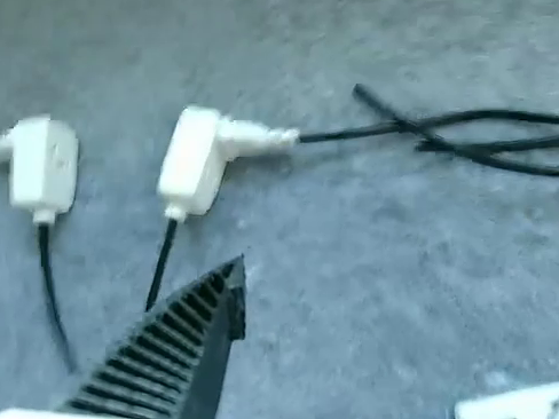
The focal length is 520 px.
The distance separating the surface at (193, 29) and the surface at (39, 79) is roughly 4 inches.
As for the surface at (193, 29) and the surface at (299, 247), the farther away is the surface at (193, 29).
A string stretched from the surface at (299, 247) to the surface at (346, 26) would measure 5 inches.
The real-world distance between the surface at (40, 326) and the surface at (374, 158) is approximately 8 inches.
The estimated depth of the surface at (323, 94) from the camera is 11 inches.
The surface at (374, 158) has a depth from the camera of 10 inches.
